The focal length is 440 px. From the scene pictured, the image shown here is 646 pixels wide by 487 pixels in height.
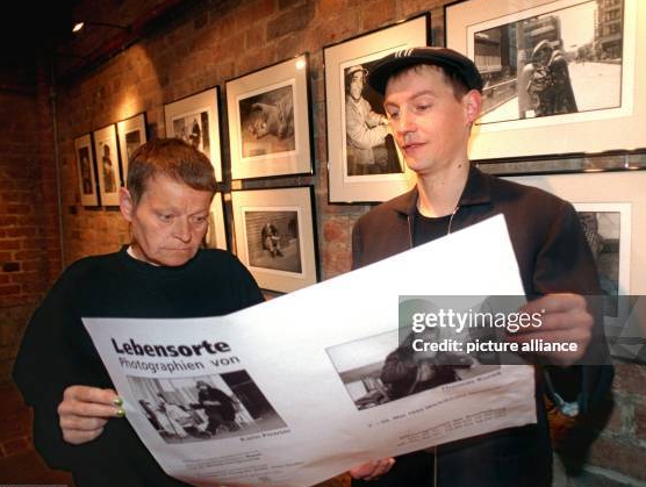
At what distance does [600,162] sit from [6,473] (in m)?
3.19

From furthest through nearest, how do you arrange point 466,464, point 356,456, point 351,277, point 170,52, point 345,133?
point 170,52 > point 345,133 > point 466,464 > point 356,456 > point 351,277

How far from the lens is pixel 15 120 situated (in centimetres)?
392

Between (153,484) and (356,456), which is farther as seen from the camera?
(153,484)

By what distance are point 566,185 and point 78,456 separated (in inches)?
49.0

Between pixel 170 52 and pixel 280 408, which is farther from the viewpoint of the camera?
pixel 170 52

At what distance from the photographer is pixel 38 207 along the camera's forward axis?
4.04m

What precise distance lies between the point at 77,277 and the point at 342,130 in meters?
1.00

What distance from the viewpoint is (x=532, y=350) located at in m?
0.59

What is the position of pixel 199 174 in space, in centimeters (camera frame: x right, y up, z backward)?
(-28, 16, -100)

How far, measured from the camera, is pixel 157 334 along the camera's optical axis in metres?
0.58

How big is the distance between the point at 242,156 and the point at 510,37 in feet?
4.22

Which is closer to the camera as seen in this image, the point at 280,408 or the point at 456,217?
the point at 280,408

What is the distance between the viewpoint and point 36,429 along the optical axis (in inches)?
33.9

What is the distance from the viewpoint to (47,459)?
865 millimetres

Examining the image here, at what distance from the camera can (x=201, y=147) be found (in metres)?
2.28

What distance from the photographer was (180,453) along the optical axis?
68cm

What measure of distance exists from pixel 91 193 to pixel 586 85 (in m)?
3.51

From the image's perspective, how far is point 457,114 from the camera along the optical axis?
37.6 inches

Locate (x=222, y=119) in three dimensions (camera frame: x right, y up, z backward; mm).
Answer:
(-490, 609, -2150)

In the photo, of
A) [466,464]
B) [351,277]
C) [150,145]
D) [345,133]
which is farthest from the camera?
[345,133]

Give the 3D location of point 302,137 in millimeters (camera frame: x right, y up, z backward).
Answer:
(-81, 425, -1755)

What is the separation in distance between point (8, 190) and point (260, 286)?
311cm
